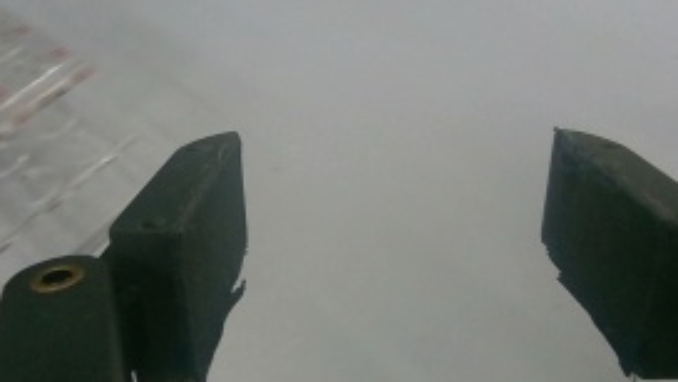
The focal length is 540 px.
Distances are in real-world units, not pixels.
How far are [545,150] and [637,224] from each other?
161 mm

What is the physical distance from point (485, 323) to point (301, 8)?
20.4 cm

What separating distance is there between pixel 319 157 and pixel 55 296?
17.9 cm

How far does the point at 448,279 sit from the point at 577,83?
0.12 m

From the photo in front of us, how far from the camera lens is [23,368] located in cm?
5.7

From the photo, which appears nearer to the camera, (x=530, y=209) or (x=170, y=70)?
(x=530, y=209)

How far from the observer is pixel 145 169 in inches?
9.75

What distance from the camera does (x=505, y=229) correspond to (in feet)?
0.69

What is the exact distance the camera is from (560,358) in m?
0.18

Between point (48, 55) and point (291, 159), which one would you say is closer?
point (48, 55)

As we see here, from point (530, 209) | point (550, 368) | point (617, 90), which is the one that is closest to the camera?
point (550, 368)

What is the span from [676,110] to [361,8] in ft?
0.55

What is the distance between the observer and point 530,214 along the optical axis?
0.695ft

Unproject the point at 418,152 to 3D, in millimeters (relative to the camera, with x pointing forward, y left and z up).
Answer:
(237, -35, 17)

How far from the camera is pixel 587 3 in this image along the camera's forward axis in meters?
0.28

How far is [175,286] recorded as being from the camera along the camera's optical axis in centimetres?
7.3

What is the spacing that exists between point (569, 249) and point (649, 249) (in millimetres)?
21

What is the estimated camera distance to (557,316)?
0.614 feet

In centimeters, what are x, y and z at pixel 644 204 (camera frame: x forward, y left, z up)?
(7.5, -4.3, -0.2)

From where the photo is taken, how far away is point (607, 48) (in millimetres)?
258

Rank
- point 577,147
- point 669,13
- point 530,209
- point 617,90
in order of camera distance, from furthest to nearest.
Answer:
point 669,13
point 617,90
point 530,209
point 577,147

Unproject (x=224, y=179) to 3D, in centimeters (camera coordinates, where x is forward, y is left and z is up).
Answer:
(9.2, 1.9, 0.2)
